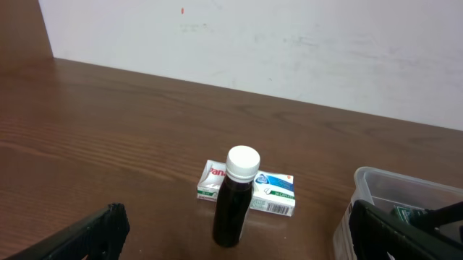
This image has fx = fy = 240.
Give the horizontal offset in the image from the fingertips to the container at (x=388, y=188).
16.5cm right.
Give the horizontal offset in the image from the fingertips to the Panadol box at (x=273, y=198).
5.0cm right.
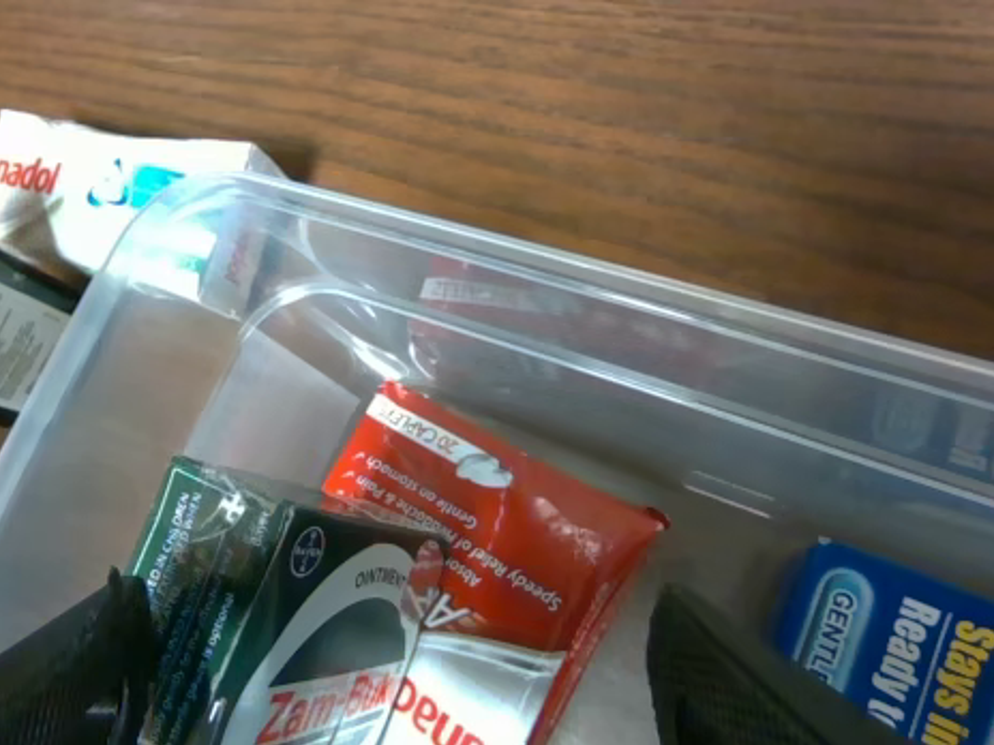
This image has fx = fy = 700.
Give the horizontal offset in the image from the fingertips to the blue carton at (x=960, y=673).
9.4cm right.
